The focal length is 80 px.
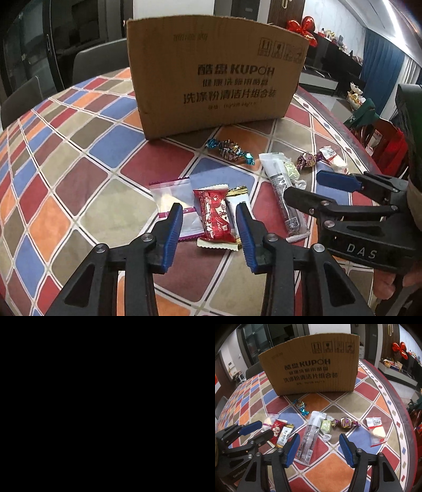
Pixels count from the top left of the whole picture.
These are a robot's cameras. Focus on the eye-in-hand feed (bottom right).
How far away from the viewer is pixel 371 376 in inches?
9.95

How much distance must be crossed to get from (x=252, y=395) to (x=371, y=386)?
52.1 cm

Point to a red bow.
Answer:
[398,350]

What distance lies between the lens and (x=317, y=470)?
0.357ft

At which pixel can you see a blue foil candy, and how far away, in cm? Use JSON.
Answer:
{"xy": [301, 406], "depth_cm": 17.5}

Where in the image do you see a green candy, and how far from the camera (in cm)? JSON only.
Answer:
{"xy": [325, 427], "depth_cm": 14.4}

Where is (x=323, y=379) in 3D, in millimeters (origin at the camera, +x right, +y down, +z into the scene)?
(10, -79, 174)

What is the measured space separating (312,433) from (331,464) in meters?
0.07

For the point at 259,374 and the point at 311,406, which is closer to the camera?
the point at 311,406

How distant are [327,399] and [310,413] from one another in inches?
2.28

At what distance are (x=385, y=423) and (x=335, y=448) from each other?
129 millimetres

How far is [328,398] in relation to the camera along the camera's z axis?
19.9cm

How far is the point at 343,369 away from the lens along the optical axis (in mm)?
147

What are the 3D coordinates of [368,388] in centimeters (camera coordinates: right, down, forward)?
(15.2, -7.7, 20.8)

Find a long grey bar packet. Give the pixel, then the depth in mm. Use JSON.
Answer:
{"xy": [311, 437], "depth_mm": 130}

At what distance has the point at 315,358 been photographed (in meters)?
0.13

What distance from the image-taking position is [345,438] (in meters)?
0.10

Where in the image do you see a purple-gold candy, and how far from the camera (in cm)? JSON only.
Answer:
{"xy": [345, 423], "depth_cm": 13.9}

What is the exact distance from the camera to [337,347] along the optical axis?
10.9 centimetres

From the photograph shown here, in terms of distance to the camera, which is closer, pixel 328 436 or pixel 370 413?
pixel 328 436

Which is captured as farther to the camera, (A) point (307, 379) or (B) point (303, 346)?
(A) point (307, 379)

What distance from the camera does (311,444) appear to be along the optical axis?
0.12 metres
